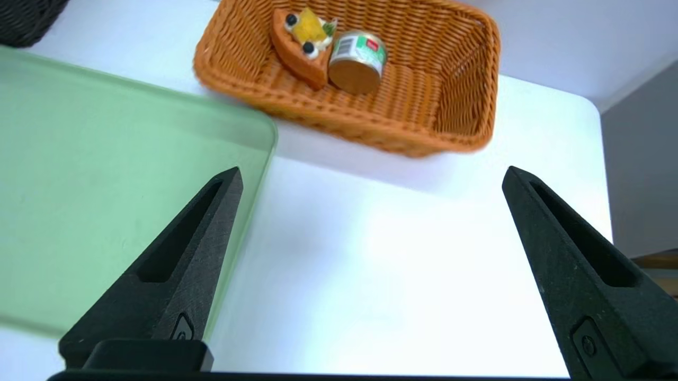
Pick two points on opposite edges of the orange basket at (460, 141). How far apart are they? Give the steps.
Real span ≈ 29.5 cm
Edge pixels: (197, 79), (498, 79)
Span in the image = 498 − 197 = 301 px
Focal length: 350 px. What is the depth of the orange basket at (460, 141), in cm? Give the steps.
Distance = focal length × real span / span in the image = 350 × 29.5 / 301 = 34.3 cm
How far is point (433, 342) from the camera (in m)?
0.330
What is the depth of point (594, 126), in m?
0.468
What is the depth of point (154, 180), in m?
0.359
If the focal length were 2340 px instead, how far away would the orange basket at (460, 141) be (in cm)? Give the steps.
Distance = focal length × real span / span in the image = 2340 × 29.5 / 301 = 229.3 cm
